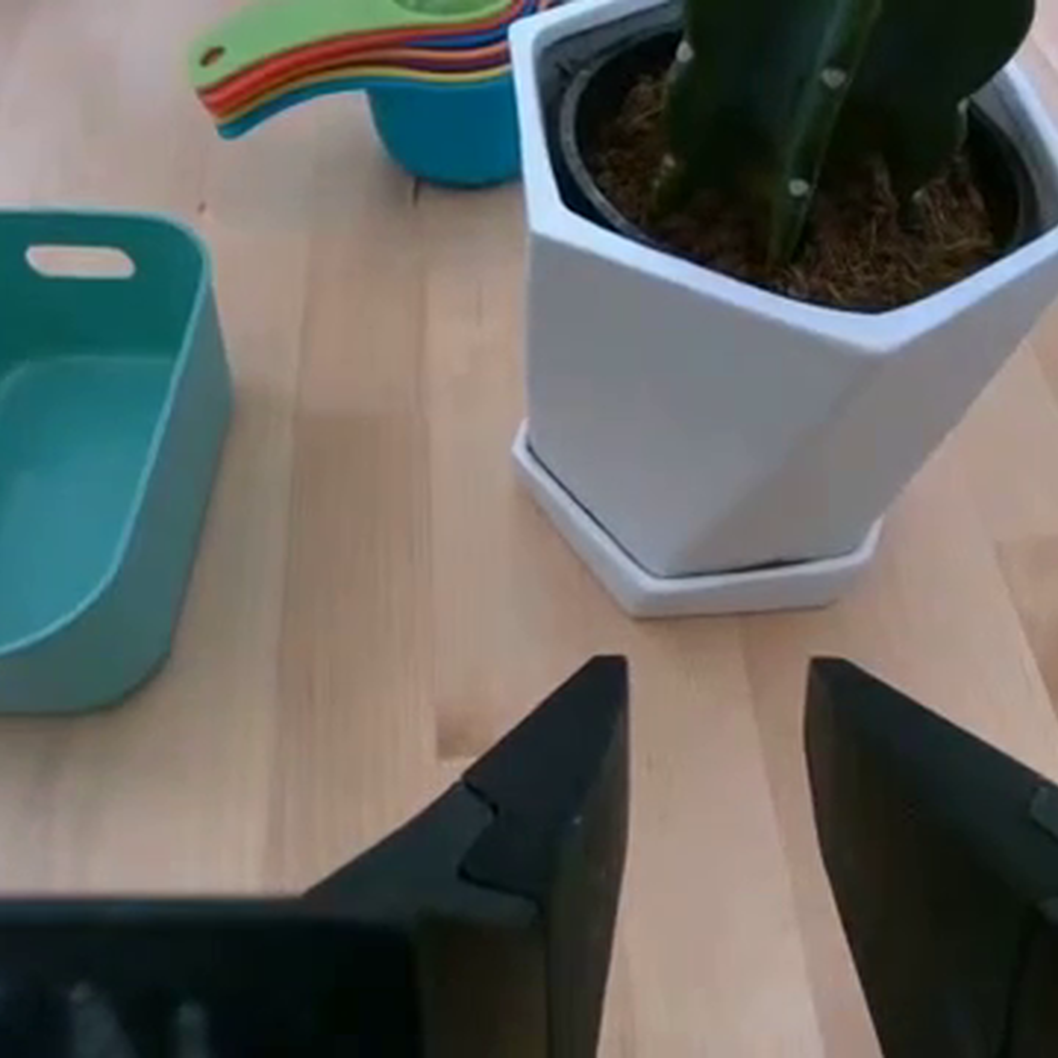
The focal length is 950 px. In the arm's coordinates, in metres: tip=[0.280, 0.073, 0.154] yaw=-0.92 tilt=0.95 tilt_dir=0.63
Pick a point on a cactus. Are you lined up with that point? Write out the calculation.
Cactus: at (812, 83)
Spot straight below the gripper: (662, 950)
Error right in the image ≈ 0.022 m
Error up in the image ≈ 0.126 m
Image right, in the arm's axes = (cos(yaw), sin(yaw)) = (cos(-0.92), sin(-0.92)) = (0.606, -0.796)
Image up, in the arm's axes = (-sin(yaw), cos(yaw)) = (0.796, 0.606)
Move = error right × image right + error up × image up = 0.022 × (0.606, -0.796) + 0.126 × (0.796, 0.606) = (0.114, 0.059) m
Target = tip + move = (0.280, 0.073) + (0.114, 0.059) = (0.394, 0.132) m
Distance to move = √(0.114² + 0.059²) = 0.128 m
Lined up (within 0.02 m)? 0.128 ≥ 0.02, so no
